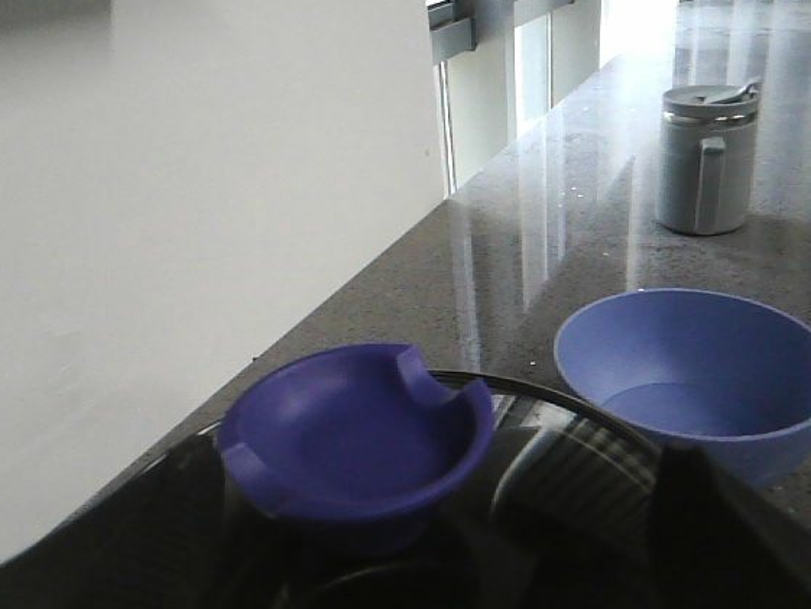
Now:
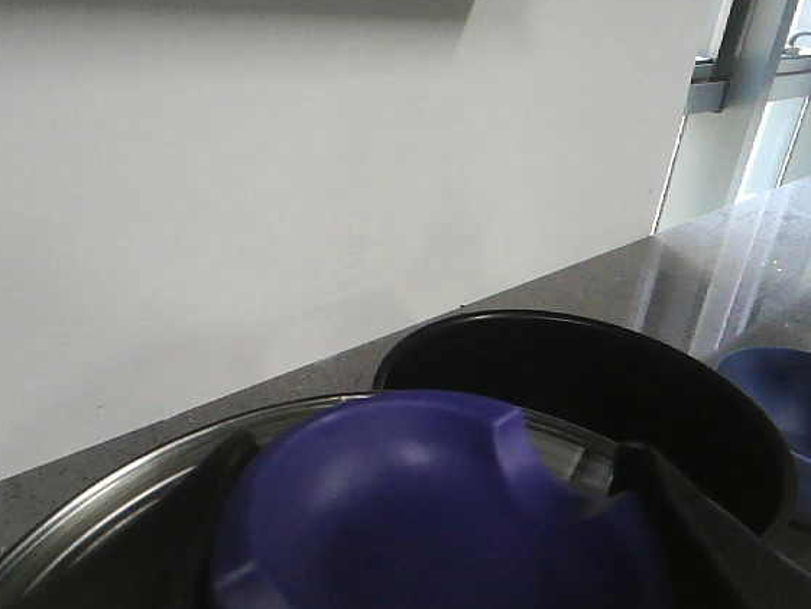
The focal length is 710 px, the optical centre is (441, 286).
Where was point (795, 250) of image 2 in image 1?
[588, 170]
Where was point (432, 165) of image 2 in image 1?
[142, 211]
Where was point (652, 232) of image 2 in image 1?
[446, 194]
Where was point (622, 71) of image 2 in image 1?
[349, 31]
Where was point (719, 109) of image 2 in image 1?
[472, 46]
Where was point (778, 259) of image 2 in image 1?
[575, 184]
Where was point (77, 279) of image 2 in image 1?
out of view
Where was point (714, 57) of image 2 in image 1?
out of view
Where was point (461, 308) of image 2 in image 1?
[253, 365]
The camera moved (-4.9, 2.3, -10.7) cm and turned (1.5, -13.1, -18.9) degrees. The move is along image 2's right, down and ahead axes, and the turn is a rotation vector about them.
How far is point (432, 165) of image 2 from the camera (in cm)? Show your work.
Same point in image 1: (142, 211)
Lens distortion: small
Corrected for the turn = (142, 211) rotated by (-1.5, 13.1, 18.9) degrees = (351, 172)
Shift in x = 351 - 432 = -81 px
Pixels from centre = 351 - 441 = -90 px
Depth = (focal length · move right - pixels from centre · move ahead) / shift = (710 · (-4.9) - (-90) · (-10.7)) / (-81) = (-3479 - 963) / (-81) = -4442 / (-81) = 54.8 cm
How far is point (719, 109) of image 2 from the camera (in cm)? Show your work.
Same point in image 1: (472, 46)
Lens distortion: small
Corrected for the turn = (472, 46) rotated by (-1.5, 13.1, 18.9) degrees = (713, 106)
Shift in x = 713 - 719 = -6 px, too small to triangulate
Depth ≈ 164.6 cm
